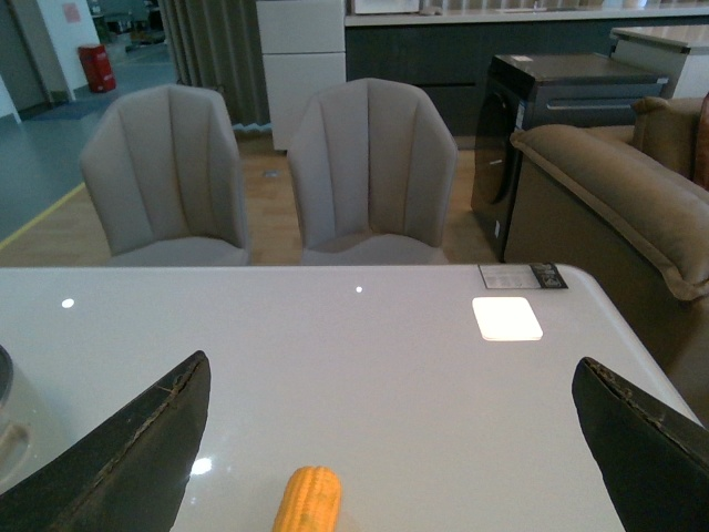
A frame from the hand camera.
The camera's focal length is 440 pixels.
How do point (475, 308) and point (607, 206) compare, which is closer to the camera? point (475, 308)
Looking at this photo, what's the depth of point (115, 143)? 124.1 cm
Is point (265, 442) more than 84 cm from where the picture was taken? no
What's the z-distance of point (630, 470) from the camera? 8.2 cm
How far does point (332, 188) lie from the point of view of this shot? 131.6 cm
